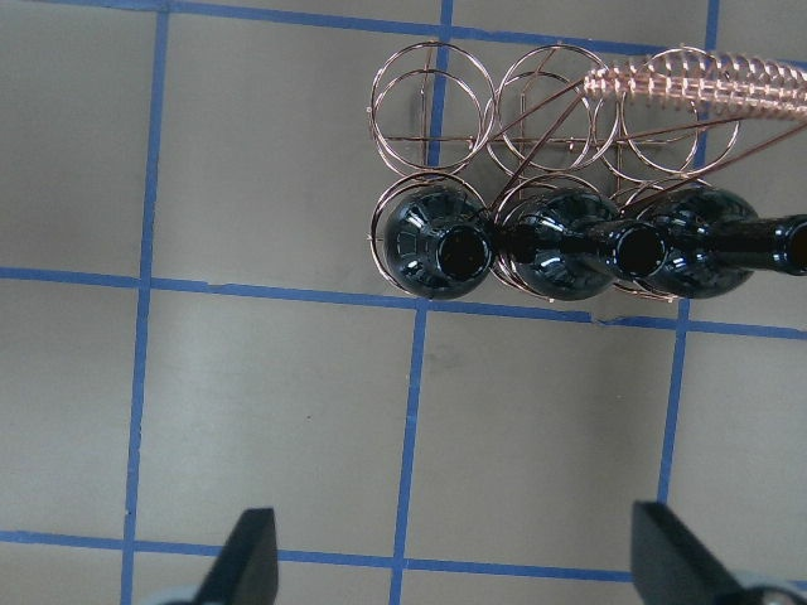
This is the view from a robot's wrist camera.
**Question:** need to line up on the bottle at 568,242, how much each way
(in millimetres)
**Answer:** 79 millimetres right / 76 millimetres up

